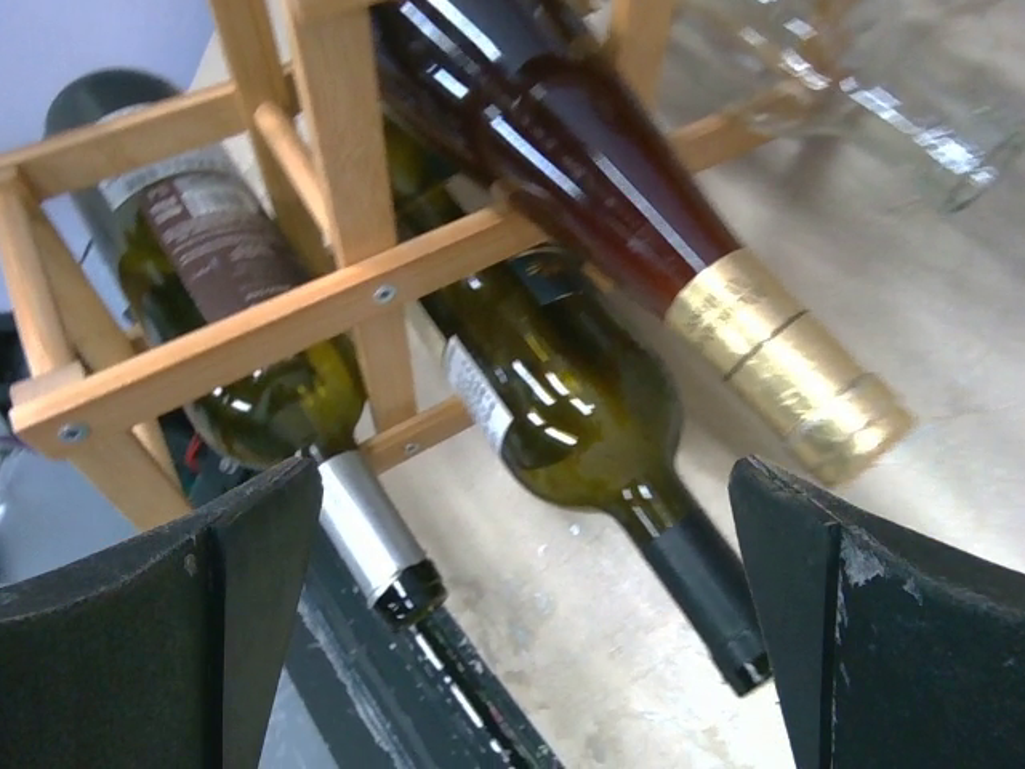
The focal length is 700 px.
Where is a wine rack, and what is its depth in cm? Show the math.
Location: (106, 385)
Edges: (14, 430), (387, 181)
Apparent size = sqrt((387 - 14)^2 + (430 - 181)^2) = 448 px
True size ≈ 12.8 cm
Distance from the camera = focal length * true size / apparent size = 700 * 12.8 / 448 = 20.0 cm
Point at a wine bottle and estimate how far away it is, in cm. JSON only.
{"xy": [502, 84], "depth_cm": 20.8}
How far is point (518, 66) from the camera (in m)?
0.206
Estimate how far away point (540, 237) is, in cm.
25.3
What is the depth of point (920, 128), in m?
0.266
